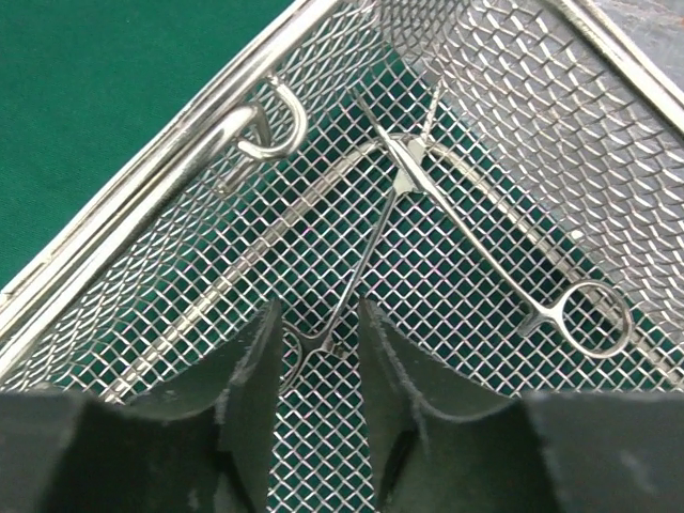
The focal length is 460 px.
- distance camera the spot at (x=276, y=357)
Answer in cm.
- Approximately 10.9 centimeters
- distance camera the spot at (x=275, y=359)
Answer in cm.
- Approximately 10.6 centimeters
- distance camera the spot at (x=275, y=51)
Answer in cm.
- Approximately 9.5 centimeters
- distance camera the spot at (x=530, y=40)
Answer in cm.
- Approximately 11.0 centimeters
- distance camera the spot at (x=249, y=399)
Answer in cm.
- Approximately 7.5 centimeters
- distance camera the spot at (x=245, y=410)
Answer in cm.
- Approximately 7.0 centimeters
